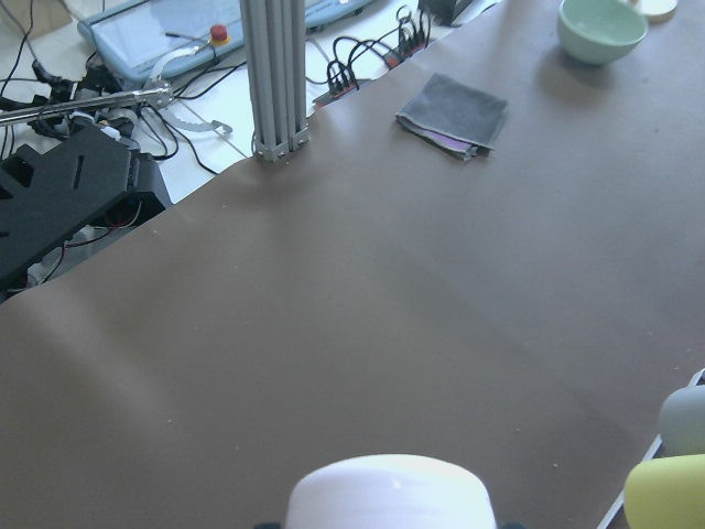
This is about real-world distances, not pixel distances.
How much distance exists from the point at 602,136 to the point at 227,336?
57.7 centimetres

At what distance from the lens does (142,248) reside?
0.575m

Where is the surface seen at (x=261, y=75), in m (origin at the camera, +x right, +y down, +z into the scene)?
(-0.099, -0.207, 0.553)

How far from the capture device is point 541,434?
1.594 feet

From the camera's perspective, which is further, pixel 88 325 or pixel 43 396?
pixel 88 325

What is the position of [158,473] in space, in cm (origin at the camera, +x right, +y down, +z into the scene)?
(-17.1, 18.0, 44.9)

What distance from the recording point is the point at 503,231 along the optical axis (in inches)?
24.32

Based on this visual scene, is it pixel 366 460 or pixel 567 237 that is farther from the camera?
pixel 567 237

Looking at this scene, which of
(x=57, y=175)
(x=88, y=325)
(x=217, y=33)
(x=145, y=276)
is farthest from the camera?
(x=217, y=33)

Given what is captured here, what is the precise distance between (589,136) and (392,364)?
1.488ft

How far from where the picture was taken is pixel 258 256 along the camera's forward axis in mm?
578

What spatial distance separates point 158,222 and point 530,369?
1.449ft

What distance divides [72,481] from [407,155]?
20.24 inches

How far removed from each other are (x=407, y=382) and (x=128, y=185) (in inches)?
15.49

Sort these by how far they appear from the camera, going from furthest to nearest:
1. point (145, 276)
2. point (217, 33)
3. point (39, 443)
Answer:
1. point (217, 33)
2. point (145, 276)
3. point (39, 443)

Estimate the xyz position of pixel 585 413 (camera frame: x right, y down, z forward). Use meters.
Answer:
(0.227, 0.143, 0.500)

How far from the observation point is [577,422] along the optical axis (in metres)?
0.494

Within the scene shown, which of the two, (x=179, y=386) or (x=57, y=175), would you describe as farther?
(x=57, y=175)

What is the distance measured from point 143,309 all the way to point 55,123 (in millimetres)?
428

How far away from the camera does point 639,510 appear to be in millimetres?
365

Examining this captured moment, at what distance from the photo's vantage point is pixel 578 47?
2.538 feet

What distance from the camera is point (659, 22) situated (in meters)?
0.882

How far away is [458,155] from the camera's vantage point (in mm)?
679
